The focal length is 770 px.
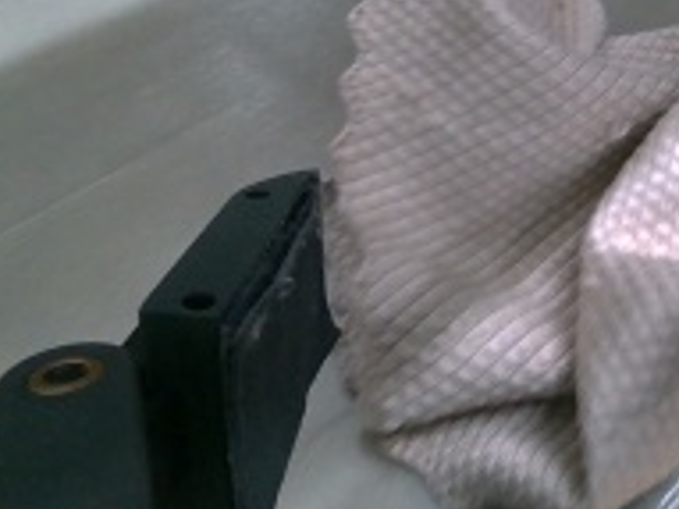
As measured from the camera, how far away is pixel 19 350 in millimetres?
146

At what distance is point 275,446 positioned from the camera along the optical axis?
0.085 m

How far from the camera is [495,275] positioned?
0.139 m

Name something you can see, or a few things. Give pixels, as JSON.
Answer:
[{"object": "crumpled cloth", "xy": [570, 229]}]

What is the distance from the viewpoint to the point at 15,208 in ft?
0.538

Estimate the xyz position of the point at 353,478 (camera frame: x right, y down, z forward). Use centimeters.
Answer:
(0.3, 3.3, 11.7)

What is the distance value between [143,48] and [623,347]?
0.443 feet

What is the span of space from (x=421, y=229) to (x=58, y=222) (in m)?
0.071

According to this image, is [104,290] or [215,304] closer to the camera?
[215,304]

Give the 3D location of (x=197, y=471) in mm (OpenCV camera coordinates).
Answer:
(-13, 20, 77)

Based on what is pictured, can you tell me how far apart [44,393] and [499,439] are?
63 millimetres

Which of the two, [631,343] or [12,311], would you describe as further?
[12,311]

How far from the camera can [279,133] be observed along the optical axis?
17.2 cm

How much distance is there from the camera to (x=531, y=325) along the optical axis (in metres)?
0.119

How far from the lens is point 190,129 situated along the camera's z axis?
174mm

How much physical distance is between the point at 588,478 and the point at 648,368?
17 millimetres

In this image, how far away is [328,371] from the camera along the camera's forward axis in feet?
0.421

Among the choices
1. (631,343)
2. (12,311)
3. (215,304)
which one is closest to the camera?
(215,304)
